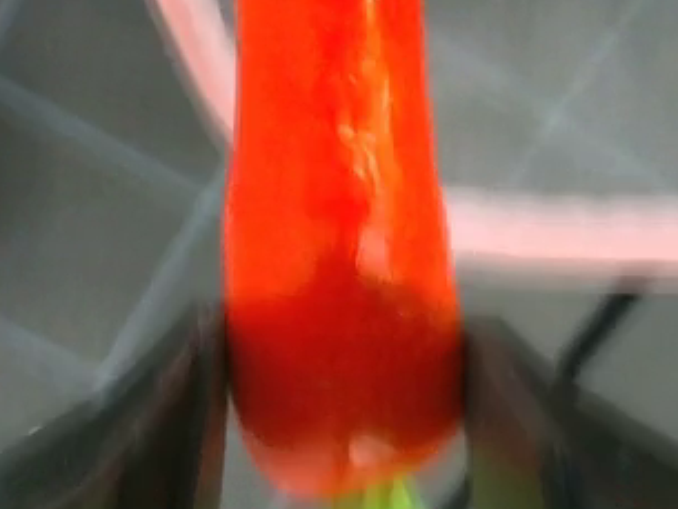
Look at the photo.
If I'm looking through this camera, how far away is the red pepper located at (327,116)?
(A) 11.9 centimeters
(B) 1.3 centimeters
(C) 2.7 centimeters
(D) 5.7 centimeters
(A)
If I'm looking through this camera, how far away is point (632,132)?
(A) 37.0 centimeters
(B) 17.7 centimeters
(A)
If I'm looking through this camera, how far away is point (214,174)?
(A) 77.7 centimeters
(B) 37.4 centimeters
(B)
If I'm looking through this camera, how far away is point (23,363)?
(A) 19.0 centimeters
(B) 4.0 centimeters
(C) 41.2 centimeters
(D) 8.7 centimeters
(C)
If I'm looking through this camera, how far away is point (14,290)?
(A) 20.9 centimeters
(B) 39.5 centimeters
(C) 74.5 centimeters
(B)
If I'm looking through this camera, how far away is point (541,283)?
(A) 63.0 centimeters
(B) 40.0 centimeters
(B)
